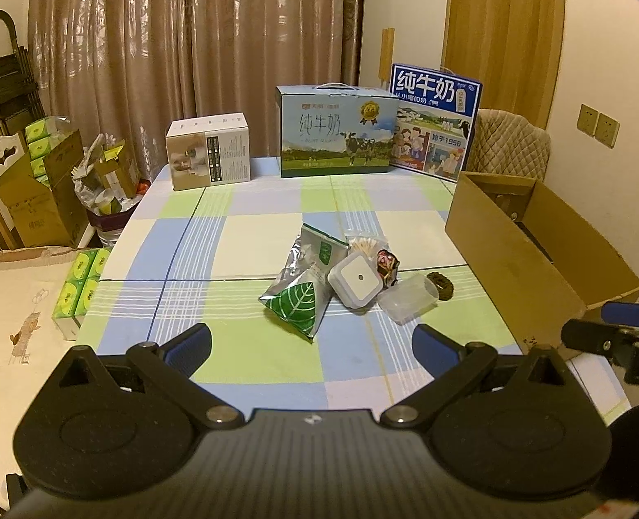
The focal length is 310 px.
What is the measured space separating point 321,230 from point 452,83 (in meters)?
0.482

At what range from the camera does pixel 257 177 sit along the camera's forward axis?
0.698m

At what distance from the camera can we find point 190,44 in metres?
1.113

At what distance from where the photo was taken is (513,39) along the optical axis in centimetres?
60.9

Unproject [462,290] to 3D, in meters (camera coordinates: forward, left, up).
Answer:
(0.449, -0.227, -0.049)

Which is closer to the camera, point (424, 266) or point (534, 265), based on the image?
point (534, 265)

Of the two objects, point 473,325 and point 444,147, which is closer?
point 473,325

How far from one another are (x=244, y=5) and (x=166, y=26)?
396mm

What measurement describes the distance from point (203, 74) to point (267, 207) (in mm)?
1110

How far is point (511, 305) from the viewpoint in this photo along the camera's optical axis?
0.376 metres

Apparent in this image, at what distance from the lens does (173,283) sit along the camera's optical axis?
427 mm

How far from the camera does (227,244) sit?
503 millimetres

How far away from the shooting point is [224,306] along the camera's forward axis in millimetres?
402

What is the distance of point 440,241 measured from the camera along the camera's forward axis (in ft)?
1.783

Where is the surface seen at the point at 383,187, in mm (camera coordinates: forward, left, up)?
(688, -149, 165)

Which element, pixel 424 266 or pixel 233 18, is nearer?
pixel 424 266

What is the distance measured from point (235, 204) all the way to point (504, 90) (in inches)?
34.11

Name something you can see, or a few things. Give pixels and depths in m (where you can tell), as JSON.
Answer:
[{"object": "open cardboard box", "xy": [509, 258], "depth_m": 0.375}, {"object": "dark ring", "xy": [442, 285]}, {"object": "silver-green leaf pouch", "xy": [300, 297], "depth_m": 0.383}, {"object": "clear plastic case", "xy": [409, 299]}, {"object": "patterned trinket", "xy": [387, 264], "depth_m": 0.411}, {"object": "white box", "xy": [208, 151], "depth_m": 0.599}]
